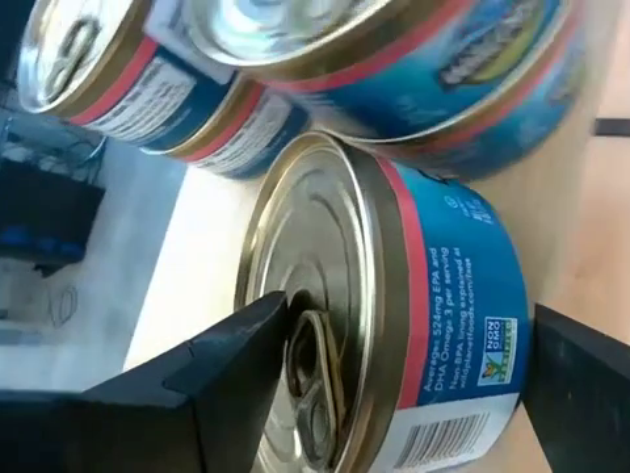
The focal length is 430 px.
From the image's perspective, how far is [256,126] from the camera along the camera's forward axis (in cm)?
17.7

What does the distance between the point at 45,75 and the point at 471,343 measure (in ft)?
0.530

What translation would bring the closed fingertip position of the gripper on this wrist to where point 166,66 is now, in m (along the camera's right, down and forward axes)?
(-0.070, -0.076, 0.037)

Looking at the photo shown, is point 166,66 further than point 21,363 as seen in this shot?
No

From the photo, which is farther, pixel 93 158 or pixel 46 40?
pixel 93 158

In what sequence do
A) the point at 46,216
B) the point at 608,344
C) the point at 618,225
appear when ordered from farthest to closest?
the point at 46,216
the point at 618,225
the point at 608,344

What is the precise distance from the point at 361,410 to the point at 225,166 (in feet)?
0.458

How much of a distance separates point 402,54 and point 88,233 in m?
2.542

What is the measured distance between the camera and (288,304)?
4.25 inches

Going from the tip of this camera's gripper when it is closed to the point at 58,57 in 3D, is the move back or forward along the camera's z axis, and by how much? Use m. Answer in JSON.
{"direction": "forward", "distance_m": 0.043}

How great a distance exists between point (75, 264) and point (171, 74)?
8.055 ft

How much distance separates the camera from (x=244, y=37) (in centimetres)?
9.4

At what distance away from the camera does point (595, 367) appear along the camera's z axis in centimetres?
6.7

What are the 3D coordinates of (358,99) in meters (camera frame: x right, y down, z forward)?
(0.010, -0.031, 0.095)

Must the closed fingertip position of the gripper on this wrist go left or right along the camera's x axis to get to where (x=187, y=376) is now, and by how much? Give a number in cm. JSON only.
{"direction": "left", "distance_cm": 4.0}

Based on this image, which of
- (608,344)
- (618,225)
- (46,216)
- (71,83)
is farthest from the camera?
(46,216)

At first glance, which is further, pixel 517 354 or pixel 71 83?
pixel 71 83

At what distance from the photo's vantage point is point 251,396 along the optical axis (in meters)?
0.079

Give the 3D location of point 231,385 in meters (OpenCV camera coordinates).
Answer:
(-0.013, 0.024, 0.070)

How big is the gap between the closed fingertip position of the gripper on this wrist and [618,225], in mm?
187

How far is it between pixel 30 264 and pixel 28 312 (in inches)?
11.08

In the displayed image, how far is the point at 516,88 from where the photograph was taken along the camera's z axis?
9.9 cm

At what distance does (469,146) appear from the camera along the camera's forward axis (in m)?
0.113

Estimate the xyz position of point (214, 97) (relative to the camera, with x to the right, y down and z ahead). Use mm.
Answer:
(-36, -51, 160)

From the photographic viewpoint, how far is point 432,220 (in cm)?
8.4

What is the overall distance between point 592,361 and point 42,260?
103.07 inches

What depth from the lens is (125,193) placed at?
214.2 cm
